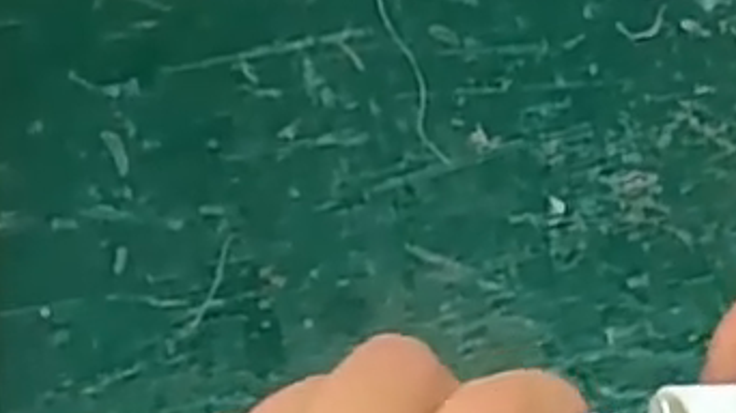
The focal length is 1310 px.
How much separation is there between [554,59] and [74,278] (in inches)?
5.40

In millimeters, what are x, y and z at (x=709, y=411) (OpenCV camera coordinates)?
(60, 36, 225)

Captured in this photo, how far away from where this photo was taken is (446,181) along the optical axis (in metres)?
0.337

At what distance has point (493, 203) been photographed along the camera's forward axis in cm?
33.4

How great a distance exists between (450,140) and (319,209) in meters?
0.039

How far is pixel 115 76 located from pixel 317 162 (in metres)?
0.060

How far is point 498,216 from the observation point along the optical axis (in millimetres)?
332

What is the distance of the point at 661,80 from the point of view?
34.9cm

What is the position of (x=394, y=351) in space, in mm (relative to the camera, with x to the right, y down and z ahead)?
(5, 25, 229)

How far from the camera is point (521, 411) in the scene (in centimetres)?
20.9

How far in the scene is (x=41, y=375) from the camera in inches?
12.45

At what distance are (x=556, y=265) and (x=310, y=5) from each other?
0.333ft

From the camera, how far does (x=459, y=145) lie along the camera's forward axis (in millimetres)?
341

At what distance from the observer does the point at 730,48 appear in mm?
354

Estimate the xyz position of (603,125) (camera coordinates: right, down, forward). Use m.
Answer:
(0.063, -0.021, 0.343)

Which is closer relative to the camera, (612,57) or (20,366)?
(20,366)

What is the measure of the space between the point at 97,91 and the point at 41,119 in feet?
0.052

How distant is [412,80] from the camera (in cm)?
35.0

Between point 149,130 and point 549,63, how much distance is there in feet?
0.354

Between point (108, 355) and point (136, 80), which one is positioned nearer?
point (108, 355)
